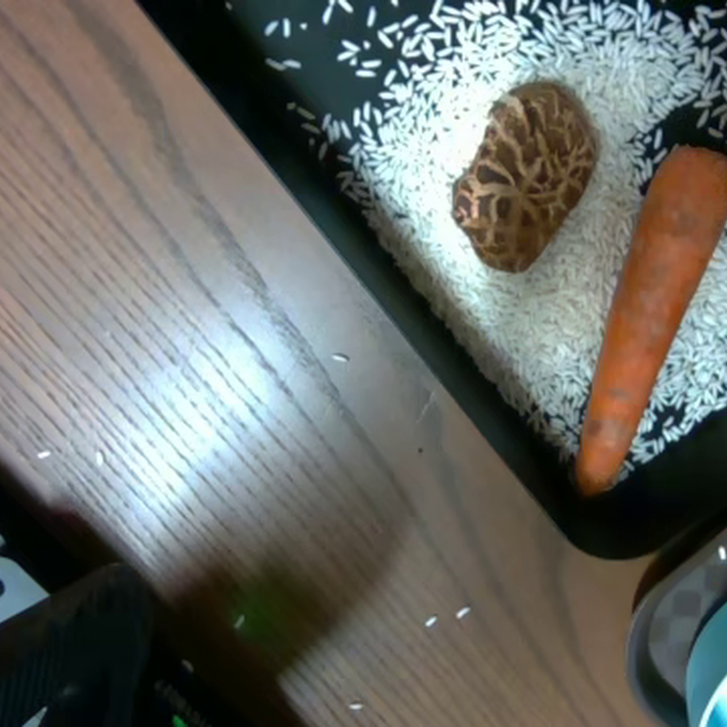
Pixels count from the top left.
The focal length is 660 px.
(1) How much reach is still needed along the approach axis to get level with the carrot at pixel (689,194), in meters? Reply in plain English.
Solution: Along the tool axis, the carrot at pixel (689,194) sits beyond the tool tip by 0.153 meters.
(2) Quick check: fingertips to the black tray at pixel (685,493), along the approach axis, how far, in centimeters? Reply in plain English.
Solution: In the gripper's forward direction, the gap from the tips to the black tray at pixel (685,493) measures 14.2 centimeters.
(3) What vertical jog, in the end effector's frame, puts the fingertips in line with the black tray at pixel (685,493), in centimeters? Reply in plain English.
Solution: In the tool frame, the vertical correction needed to align with the black tray at pixel (685,493) is 8.9 centimeters down.
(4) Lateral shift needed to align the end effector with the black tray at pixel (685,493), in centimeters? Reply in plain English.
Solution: The side-to-side move that centers the gripper on the black tray at pixel (685,493) is 9.1 centimeters to the right.
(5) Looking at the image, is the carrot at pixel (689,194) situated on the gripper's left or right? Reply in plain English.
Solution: Aligning the TCP with the carrot at pixel (689,194) requires a shift to the right.
